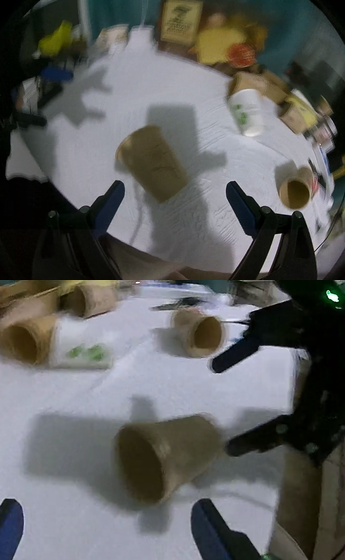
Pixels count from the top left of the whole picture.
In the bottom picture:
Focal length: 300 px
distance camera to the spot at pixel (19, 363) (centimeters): 38.8
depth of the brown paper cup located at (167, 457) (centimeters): 22.1
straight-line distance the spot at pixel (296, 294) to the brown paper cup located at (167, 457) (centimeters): 14.5
